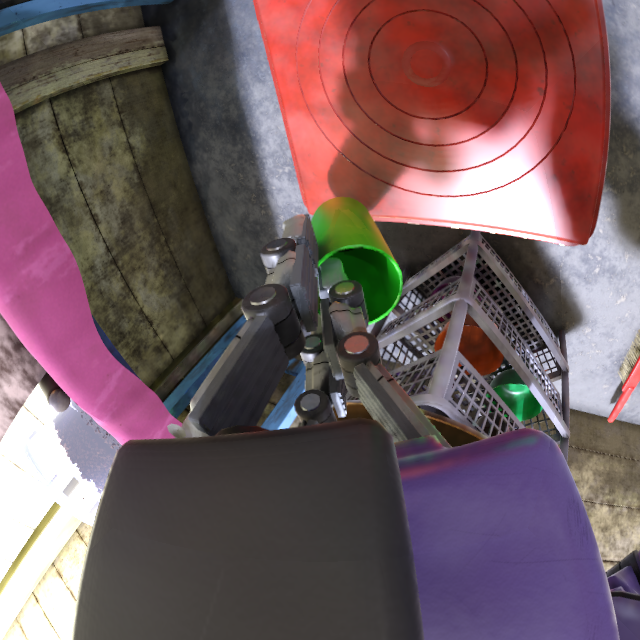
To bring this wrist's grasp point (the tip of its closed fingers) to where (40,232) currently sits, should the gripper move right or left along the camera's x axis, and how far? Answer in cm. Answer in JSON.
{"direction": "left", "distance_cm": 23.8}

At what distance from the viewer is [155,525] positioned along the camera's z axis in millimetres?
20

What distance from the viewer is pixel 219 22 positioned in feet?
1.44

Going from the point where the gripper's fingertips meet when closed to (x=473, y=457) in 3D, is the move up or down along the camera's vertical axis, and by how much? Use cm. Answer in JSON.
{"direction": "down", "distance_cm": 3.4}

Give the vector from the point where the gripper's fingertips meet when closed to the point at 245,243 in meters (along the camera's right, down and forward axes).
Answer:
(-0.231, -0.221, 0.752)

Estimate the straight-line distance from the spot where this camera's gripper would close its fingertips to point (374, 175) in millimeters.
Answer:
130

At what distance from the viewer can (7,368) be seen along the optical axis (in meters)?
0.20

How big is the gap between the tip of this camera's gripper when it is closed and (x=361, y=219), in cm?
5.1

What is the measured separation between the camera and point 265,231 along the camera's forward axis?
0.83m

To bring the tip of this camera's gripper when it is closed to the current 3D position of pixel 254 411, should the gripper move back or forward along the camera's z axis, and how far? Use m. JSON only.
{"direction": "back", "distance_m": 0.075}

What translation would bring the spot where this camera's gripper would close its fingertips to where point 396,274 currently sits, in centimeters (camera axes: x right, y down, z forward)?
(3.7, -1.0, -0.1)

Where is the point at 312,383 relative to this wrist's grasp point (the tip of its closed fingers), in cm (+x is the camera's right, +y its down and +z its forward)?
(-0.6, 4.2, -1.7)

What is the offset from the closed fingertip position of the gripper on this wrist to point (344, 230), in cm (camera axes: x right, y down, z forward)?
(1.0, -3.2, -0.3)

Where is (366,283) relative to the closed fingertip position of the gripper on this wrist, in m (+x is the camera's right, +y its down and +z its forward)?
(0.027, -0.009, 0.036)

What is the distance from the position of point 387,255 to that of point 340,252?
0.10 metres

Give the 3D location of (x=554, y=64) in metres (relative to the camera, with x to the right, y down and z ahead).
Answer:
(0.144, -0.157, 0.101)

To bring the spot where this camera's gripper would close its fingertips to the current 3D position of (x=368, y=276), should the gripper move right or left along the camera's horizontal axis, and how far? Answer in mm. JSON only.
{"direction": "right", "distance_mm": 29}

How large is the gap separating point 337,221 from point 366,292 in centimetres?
4.6

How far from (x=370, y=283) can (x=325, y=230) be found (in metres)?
0.04

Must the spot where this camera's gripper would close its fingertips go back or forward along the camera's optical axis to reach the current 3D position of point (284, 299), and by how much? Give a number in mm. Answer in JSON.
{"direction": "back", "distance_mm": 66}
